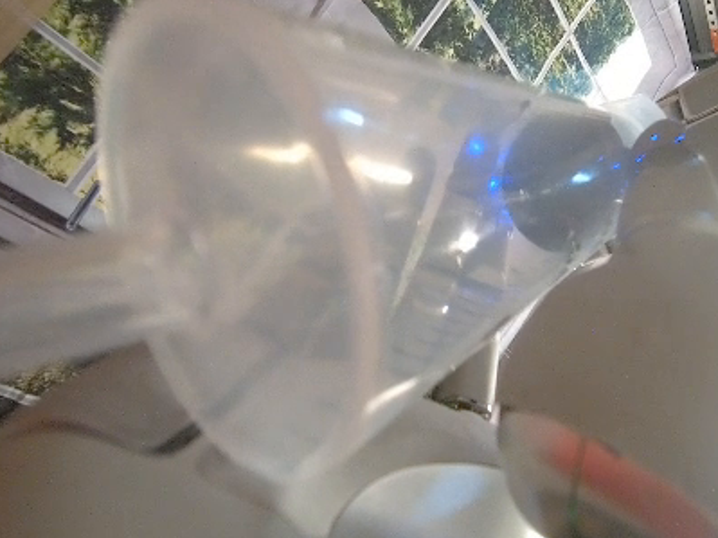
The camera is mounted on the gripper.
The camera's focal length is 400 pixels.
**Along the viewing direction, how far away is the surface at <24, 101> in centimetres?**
48.5 centimeters

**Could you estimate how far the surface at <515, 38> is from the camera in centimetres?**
63.5 centimeters

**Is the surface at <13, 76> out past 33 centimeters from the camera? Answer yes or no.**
yes

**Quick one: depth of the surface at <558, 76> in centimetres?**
67.7 centimeters

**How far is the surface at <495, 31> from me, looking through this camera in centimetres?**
62.1 centimeters

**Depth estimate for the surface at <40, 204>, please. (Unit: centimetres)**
50.6 centimeters

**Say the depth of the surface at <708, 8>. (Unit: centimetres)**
149.4 centimeters

